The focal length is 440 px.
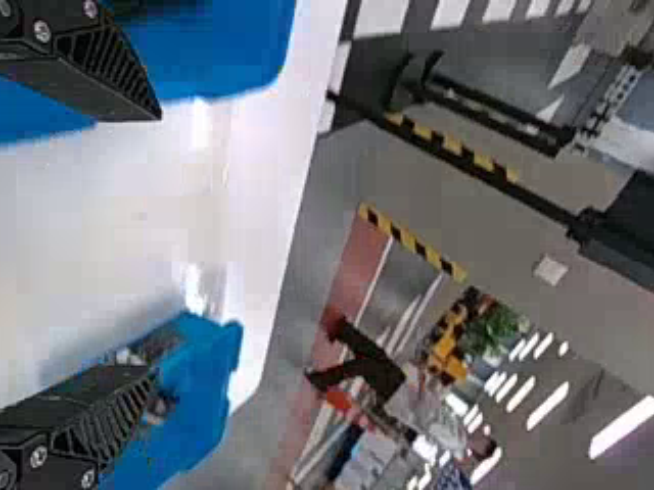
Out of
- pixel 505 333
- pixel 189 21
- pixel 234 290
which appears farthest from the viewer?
pixel 505 333

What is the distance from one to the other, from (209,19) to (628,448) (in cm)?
500.6

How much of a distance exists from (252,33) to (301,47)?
141 mm

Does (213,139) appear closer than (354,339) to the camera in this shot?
Yes

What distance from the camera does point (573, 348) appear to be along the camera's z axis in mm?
2390

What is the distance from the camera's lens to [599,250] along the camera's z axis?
59.03 inches

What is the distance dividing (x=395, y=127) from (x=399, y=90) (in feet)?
2.740

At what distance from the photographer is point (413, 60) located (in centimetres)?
235.6

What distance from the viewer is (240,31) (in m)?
0.345

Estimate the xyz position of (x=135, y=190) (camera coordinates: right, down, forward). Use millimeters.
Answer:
(-177, -50, 405)

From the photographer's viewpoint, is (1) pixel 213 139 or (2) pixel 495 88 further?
(2) pixel 495 88

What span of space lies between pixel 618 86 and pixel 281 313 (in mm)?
11626

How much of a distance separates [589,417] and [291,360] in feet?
12.582

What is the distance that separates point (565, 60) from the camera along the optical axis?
5863mm

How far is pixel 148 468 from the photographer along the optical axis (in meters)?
0.673

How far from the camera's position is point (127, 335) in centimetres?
51.3

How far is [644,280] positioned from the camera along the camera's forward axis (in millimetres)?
1481

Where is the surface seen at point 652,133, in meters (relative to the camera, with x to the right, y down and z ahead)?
(7.822, -2.681, 10.652)

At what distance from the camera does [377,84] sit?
2263mm

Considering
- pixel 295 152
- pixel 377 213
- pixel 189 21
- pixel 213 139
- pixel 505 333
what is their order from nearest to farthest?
pixel 189 21, pixel 213 139, pixel 295 152, pixel 377 213, pixel 505 333

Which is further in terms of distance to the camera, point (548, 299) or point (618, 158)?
point (618, 158)

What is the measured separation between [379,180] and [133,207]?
2402 millimetres

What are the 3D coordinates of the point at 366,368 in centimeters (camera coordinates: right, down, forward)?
(38.3, 120.1, 430.1)
